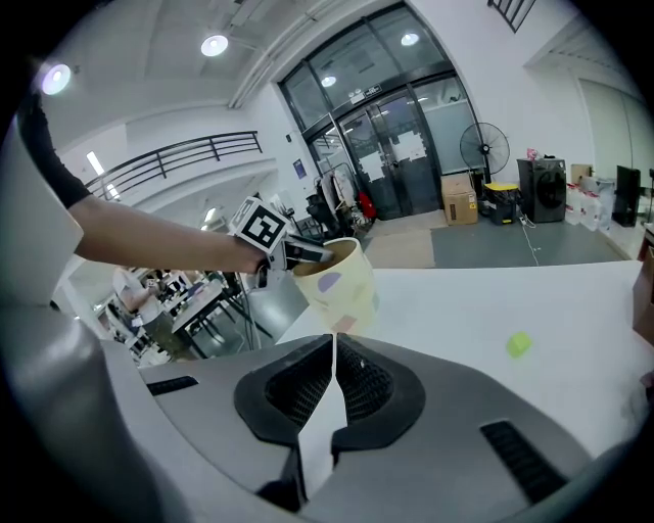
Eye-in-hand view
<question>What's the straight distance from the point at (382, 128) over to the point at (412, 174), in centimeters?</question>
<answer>108.7 cm</answer>
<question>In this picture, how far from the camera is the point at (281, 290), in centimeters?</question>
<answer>249.8 cm</answer>
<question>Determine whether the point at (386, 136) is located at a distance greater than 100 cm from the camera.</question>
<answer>yes</answer>
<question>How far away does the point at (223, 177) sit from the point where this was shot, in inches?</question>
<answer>107.4 in</answer>
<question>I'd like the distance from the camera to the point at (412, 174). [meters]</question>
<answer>2.645 m</answer>
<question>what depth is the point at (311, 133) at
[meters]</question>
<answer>3.077 m</answer>
